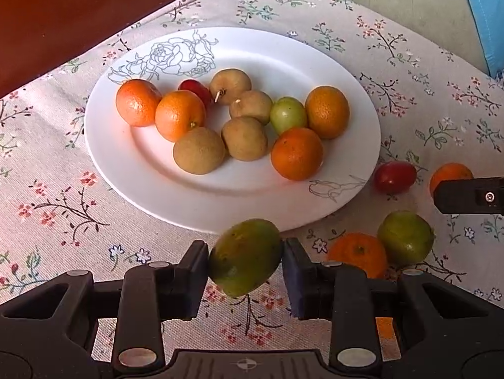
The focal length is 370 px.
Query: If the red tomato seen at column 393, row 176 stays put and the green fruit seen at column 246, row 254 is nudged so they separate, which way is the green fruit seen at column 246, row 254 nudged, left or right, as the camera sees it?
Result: Left.
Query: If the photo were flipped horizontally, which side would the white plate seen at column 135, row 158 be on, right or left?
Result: Right.
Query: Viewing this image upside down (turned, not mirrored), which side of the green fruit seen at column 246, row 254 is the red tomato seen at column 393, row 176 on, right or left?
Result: Left.
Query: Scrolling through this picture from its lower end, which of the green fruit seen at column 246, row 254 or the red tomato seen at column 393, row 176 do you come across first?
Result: The green fruit.
